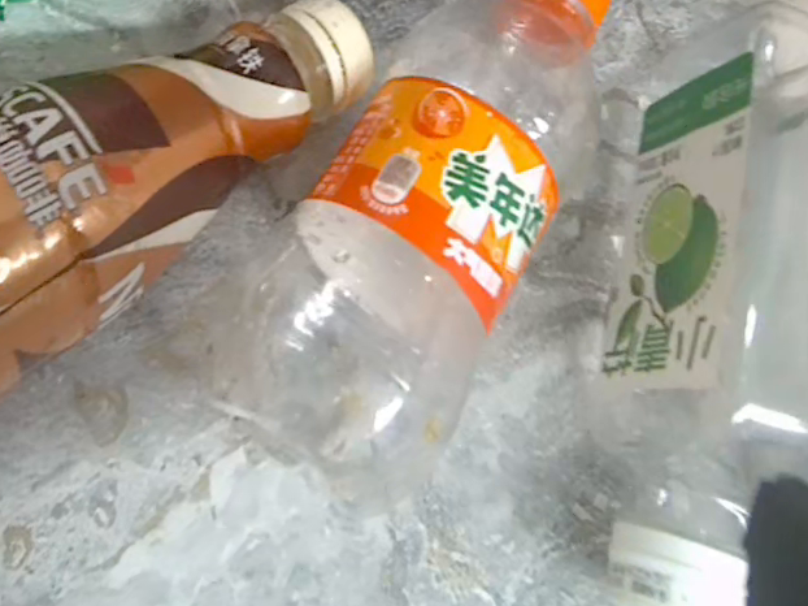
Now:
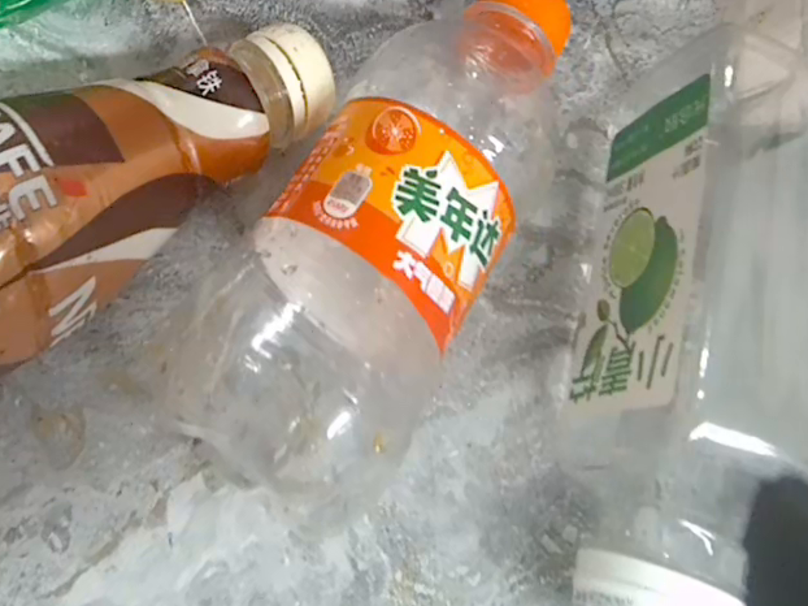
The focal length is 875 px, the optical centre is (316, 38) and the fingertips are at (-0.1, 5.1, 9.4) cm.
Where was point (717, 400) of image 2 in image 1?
[758, 382]
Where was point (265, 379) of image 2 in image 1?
[307, 357]
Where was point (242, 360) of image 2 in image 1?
[283, 338]
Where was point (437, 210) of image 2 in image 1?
[486, 195]
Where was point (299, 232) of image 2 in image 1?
[347, 217]
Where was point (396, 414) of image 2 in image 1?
[446, 398]
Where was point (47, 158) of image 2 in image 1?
[95, 144]
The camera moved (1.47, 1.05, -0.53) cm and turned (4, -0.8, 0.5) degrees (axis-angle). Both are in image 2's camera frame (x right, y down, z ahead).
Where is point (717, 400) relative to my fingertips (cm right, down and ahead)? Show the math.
Same point in image 1: (758, 382)
Lens distortion: small
With the camera's turn undone = (758, 382) rotated by (-4, 0.8, -0.5) degrees = (791, 453)
Parallax in x = 791 - 717 = 74 px
Pixels from centre = 791 - 316 = 475 px
Depth = (focal length * move right - pixels from centre * move ahead) / parallax = (875 * 1.47 - 475 * (-0.53)) / 74 = (1286.25 - (-251.75)) / 74 = 1538 / 74 = 20.8 cm
Right of the camera: about 9.5 cm
Down from the camera: about 8.0 cm
Offset = (right, down, depth) - fingertips = (9.5, 8.0, 20.8) - (-0.1, 5.1, 9.4) = (9.6, 2.9, 11.4) cm
Between the fingers? no
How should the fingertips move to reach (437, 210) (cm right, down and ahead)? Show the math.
Same point in image 1: (486, 195)
Lens distortion: small
With the camera's turn undone = (486, 195) rotated by (-4, 0.8, -0.5) degrees = (503, 258)
Parallax in x = 503 - 437 = 66 px
Pixels from centre = 503 - 316 = 187 px
Depth = (focal length * move right - pixels from centre * move ahead) / parallax = (875 * 1.47 - 187 * (-0.53)) / 66 = (1286.25 - (-99.11)) / 66 = 1385.36 / 66 = 21.0 cm
Right of the camera: about 2.9 cm
Down from the camera: about 3.9 cm
Offset = (right, down, depth) - fingertips = (2.9, 3.9, 21.0) - (-0.1, 5.1, 9.4) = (3.0, -1.2, 11.6) cm
Between the fingers? no
